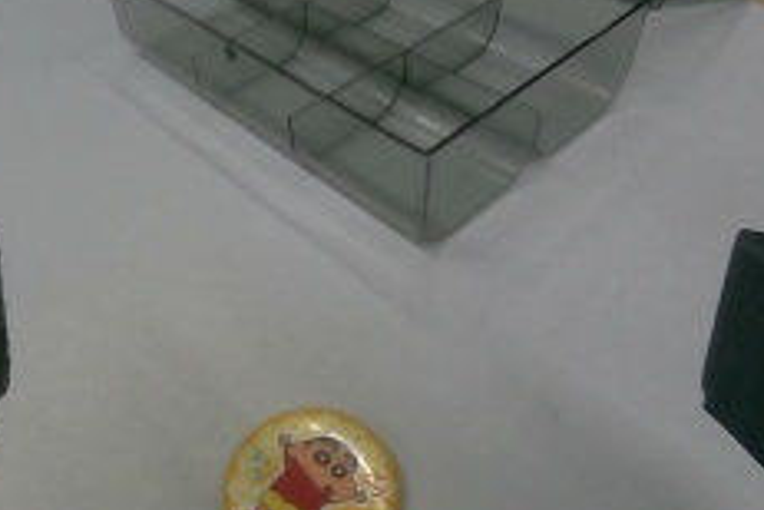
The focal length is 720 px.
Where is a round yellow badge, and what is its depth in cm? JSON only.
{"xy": [312, 501], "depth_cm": 17.5}
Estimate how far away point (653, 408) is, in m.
0.192
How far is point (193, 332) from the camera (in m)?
0.222
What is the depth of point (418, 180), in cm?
21.6
